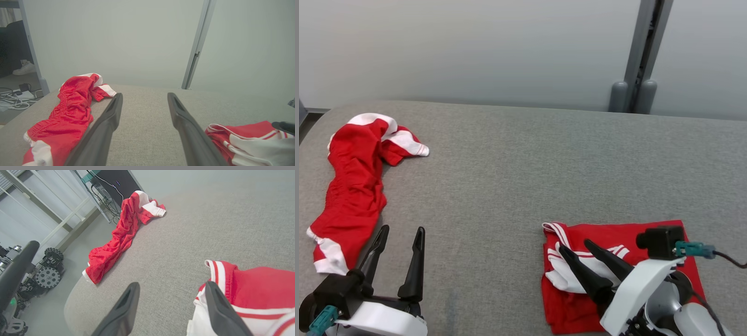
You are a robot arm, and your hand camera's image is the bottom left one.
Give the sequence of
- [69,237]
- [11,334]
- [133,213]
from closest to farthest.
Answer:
[11,334], [133,213], [69,237]

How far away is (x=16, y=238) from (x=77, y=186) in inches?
39.86

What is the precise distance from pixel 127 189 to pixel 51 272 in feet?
3.92

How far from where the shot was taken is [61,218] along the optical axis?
242.9cm

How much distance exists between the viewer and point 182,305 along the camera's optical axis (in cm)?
21.5

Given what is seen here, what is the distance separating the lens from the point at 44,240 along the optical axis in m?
2.33

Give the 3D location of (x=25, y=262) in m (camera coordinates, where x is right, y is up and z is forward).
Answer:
(-0.143, -0.011, 0.212)

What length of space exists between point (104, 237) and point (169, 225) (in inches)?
66.32

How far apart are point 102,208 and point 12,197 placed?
41.84 inches

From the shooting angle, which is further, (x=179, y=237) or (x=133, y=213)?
(x=133, y=213)

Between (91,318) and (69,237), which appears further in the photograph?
(69,237)

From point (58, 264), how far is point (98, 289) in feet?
5.98

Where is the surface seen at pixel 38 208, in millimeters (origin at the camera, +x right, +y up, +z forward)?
(-1384, 570, 2272)

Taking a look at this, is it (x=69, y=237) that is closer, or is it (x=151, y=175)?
(x=151, y=175)

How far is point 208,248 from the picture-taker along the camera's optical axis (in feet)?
0.83

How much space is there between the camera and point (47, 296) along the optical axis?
1.92 m

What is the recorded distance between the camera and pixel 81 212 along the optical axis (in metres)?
2.52

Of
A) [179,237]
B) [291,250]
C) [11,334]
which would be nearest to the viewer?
[291,250]

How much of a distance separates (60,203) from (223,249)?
2576 millimetres

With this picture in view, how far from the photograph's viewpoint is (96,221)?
2.63m

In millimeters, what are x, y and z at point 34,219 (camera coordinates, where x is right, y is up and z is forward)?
(-1444, 425, 2289)

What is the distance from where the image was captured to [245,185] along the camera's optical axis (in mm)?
325

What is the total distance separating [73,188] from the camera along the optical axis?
94.25 inches
